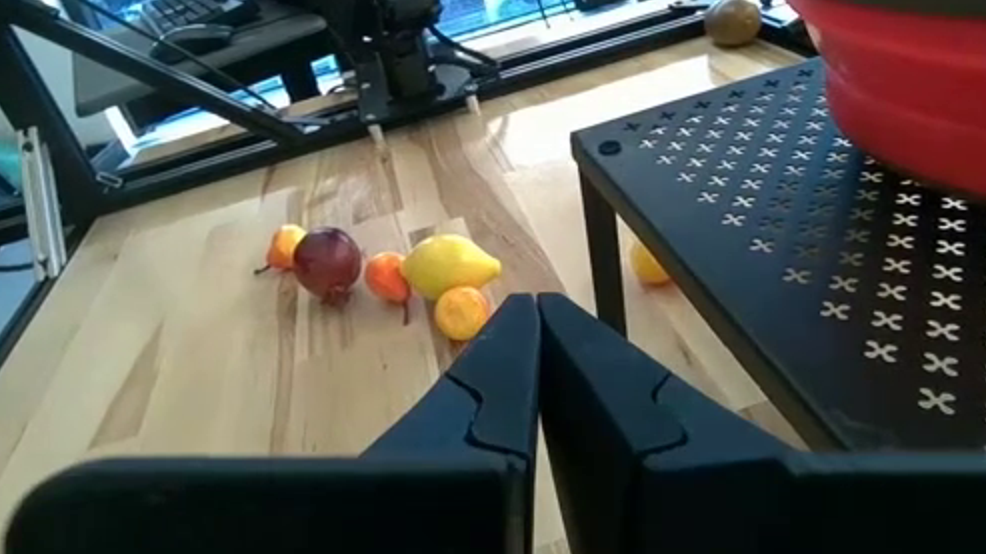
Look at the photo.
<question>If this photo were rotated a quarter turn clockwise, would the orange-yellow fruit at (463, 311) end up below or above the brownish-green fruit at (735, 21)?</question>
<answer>above</answer>
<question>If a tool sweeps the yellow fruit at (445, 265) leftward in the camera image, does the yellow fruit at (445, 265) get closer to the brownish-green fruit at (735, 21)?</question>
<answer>no</answer>
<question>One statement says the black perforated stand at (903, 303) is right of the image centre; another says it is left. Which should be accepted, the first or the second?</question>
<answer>the first</answer>
